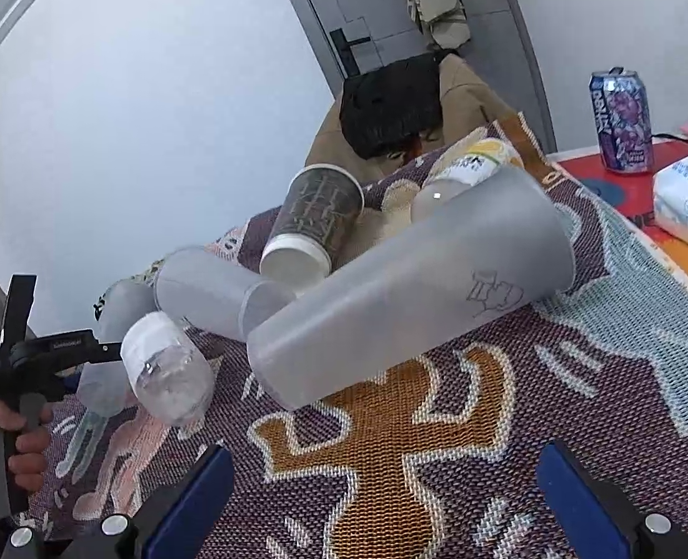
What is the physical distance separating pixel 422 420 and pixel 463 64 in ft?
2.67

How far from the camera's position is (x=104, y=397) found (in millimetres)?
326

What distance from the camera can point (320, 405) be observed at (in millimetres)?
231

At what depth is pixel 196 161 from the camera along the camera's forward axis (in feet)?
5.56

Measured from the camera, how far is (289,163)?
1705 mm

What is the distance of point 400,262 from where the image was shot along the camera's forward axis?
0.691 ft

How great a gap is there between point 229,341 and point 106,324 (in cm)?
17.6

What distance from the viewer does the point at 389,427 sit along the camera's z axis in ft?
0.64

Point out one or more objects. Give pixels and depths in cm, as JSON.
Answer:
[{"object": "can", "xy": [622, 121], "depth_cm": 29.4}, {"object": "woven cloth", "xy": [447, 468], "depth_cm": 16.0}]

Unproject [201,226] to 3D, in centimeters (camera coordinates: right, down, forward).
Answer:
(-72.6, -28.6, 185.9)

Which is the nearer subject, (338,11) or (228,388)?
(228,388)

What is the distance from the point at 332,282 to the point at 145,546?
0.589 ft

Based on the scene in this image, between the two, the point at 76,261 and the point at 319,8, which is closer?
the point at 319,8

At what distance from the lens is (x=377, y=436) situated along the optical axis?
19.3cm

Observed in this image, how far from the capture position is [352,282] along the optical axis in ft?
0.72

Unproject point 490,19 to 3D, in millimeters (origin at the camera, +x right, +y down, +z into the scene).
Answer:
(576, -1155, 1292)

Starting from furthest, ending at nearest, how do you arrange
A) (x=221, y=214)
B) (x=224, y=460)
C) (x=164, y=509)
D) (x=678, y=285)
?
(x=221, y=214), (x=678, y=285), (x=224, y=460), (x=164, y=509)

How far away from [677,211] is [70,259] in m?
2.62
